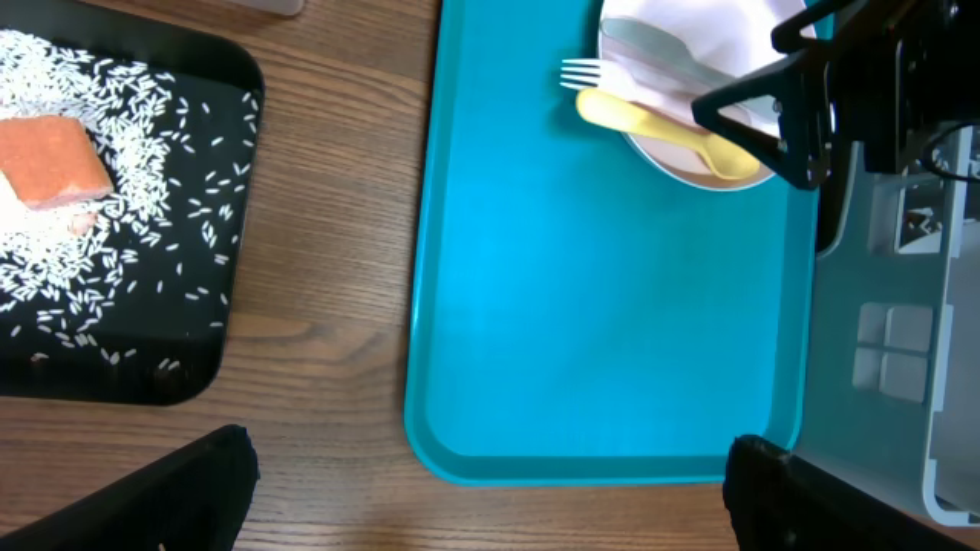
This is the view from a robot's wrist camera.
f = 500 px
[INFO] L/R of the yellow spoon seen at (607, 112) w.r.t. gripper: right
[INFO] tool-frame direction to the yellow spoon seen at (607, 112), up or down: up
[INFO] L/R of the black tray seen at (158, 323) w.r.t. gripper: left
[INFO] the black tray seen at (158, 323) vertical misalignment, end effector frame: down: 7.1 cm
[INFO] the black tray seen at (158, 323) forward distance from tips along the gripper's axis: 16.3 cm
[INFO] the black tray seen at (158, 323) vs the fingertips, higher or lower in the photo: higher
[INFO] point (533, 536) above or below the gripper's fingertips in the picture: below
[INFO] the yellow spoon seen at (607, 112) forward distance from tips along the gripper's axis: 25.0 cm
